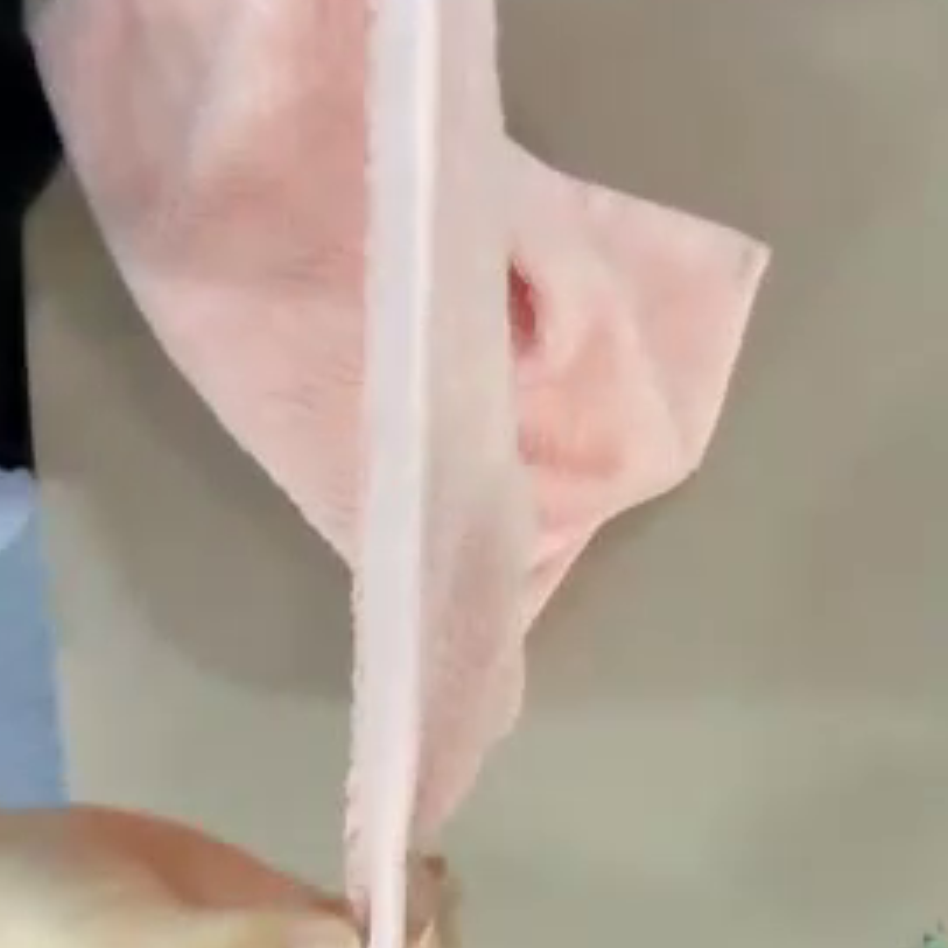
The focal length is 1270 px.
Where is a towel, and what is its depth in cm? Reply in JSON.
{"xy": [257, 40], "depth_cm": 41.0}
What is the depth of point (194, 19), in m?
0.45
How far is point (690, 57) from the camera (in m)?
0.53
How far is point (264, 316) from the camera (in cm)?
51.8
